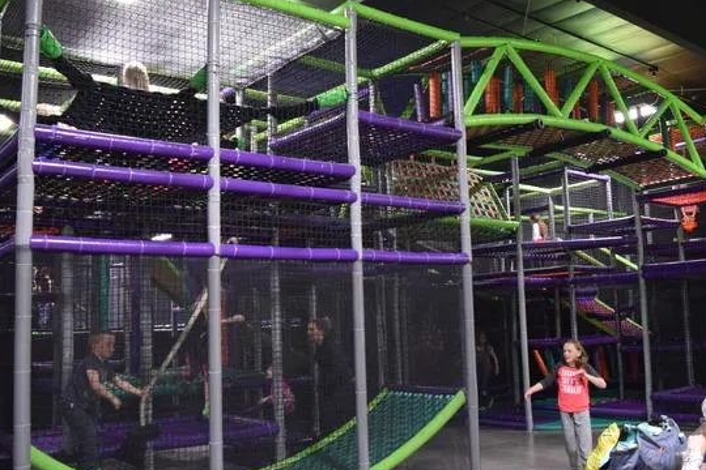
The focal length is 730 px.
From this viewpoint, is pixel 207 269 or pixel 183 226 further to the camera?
pixel 183 226

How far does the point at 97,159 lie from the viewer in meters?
4.77

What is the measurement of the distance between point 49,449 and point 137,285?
139 centimetres

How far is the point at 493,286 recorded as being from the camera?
1161 centimetres

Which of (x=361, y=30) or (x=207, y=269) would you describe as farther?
(x=361, y=30)

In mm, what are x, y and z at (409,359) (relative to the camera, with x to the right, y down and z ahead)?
(507, 1111, 6476)

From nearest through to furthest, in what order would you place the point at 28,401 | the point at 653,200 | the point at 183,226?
the point at 28,401, the point at 183,226, the point at 653,200

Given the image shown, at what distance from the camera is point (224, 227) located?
6073 mm

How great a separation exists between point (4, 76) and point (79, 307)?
3060 millimetres

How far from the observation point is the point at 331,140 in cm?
623

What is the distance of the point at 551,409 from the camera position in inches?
491

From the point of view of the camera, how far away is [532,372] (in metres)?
15.2

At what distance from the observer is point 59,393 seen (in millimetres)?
4715

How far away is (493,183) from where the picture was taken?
38.5ft

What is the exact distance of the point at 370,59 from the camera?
7.20 metres

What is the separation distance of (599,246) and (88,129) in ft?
28.9

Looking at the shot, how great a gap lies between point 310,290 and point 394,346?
2.54 m

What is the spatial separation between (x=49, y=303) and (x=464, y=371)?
3.49 metres

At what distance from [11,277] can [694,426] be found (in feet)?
30.6

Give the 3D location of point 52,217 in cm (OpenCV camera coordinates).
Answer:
(-226, -13, 555)

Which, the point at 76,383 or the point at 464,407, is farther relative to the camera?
the point at 464,407

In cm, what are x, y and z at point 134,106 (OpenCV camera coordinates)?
(-142, -83, 475)

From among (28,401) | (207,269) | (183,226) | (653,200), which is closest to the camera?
(28,401)
